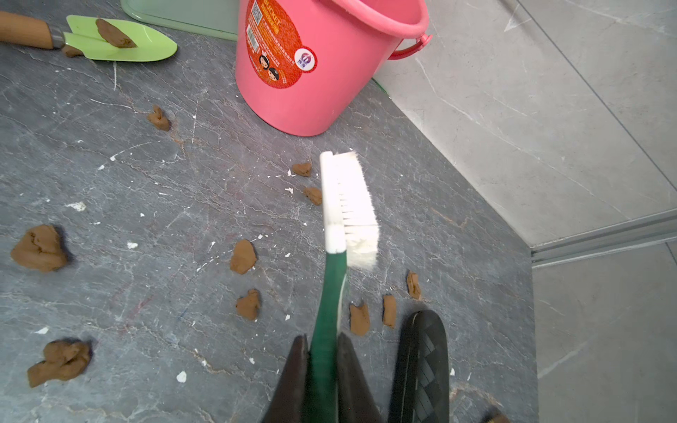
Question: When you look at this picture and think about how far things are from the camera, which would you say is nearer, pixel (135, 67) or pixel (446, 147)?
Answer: pixel (135, 67)

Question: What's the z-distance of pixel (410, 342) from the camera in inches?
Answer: 11

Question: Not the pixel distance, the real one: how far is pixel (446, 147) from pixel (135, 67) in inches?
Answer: 23

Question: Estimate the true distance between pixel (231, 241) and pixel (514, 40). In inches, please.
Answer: 22

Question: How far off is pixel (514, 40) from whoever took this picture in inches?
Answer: 16

